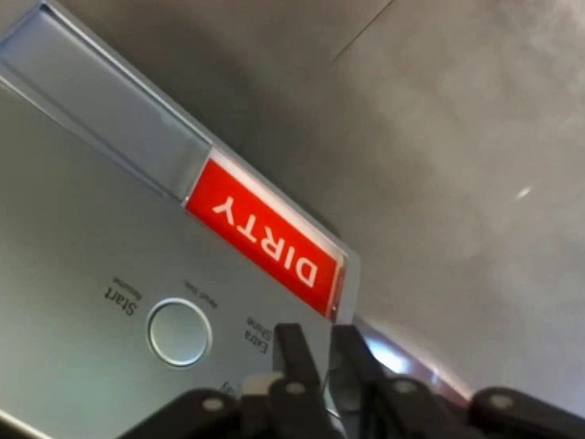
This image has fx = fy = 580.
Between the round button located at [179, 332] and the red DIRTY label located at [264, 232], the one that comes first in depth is the round button.
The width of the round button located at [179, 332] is 2.3cm.
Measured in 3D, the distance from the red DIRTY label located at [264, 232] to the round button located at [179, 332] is 7.2cm.
